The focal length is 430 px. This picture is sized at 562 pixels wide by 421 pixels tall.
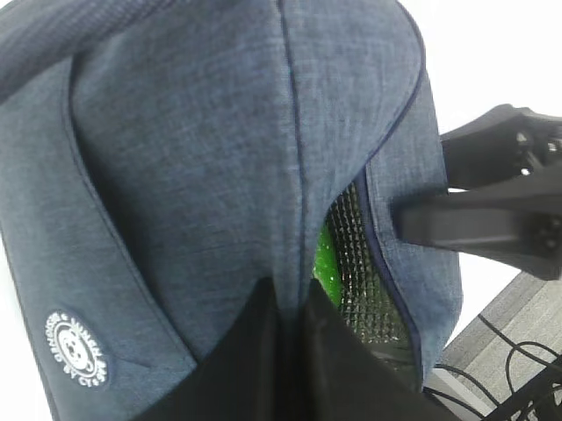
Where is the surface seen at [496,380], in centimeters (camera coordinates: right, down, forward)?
(68.3, 58.5, 138.3)

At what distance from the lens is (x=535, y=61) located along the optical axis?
446 millimetres

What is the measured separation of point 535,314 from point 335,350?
5.398 ft

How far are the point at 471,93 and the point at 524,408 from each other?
41.6 cm

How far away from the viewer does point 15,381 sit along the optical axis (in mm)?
254

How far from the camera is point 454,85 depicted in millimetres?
399

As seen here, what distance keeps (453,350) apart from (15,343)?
52.20 inches

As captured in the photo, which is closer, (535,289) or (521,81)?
(521,81)

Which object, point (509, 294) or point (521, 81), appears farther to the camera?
point (509, 294)

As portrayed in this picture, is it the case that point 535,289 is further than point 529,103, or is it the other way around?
point 535,289

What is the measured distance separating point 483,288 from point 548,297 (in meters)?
1.296

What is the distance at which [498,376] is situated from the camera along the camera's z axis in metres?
1.386

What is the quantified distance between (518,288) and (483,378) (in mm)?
308

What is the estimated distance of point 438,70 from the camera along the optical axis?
391mm

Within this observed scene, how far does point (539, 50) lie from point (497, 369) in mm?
1243

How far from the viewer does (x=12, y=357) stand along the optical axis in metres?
0.254

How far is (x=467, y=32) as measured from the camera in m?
0.407

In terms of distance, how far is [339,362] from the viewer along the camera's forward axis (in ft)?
0.236

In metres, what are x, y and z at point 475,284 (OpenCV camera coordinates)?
(0.184, 0.084, 0.412)

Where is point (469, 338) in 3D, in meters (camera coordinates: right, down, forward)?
(0.581, 0.442, 1.345)

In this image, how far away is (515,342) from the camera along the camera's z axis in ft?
4.631
